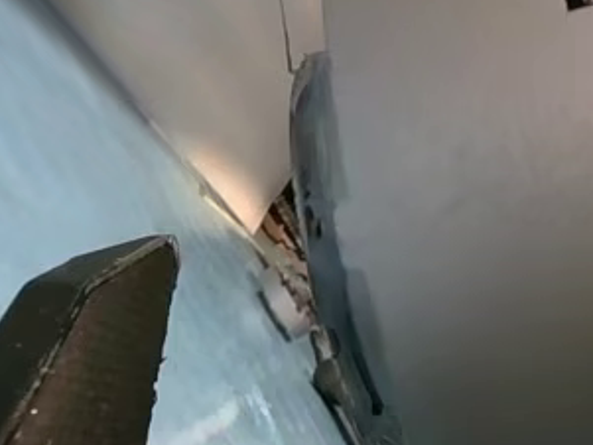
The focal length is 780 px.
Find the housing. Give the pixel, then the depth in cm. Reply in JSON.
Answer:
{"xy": [507, 274], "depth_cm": 7.3}

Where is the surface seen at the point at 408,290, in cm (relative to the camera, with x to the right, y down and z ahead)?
(1.1, 0.7, 7.5)

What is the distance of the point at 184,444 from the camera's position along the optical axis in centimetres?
40.7

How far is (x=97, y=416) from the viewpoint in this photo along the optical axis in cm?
7.9

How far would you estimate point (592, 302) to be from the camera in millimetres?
71

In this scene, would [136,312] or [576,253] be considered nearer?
[576,253]

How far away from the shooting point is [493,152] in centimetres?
7.4

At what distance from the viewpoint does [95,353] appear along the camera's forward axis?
0.079 meters

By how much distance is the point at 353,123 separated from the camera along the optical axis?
78 millimetres

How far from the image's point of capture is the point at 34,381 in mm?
68

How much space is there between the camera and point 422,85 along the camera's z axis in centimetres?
7.8

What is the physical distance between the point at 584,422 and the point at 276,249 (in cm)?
97.6

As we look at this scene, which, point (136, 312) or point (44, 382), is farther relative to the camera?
point (136, 312)

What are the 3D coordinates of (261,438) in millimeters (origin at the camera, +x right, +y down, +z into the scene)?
(-24, 155, 558)

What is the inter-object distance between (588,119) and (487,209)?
0.013 meters

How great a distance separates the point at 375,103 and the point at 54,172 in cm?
42.3
